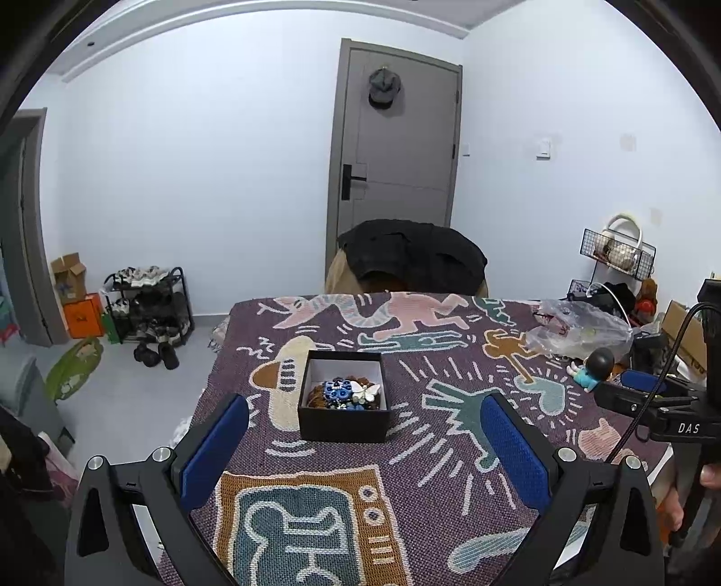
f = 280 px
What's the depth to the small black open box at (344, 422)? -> 11.8 inches
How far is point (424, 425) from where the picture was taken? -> 13.8 inches
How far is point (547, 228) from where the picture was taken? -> 40.7 inches
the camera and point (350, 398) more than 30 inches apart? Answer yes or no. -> No
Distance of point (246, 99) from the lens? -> 49.0 inches
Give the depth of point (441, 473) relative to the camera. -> 11.0 inches
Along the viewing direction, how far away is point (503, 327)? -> 24.3 inches
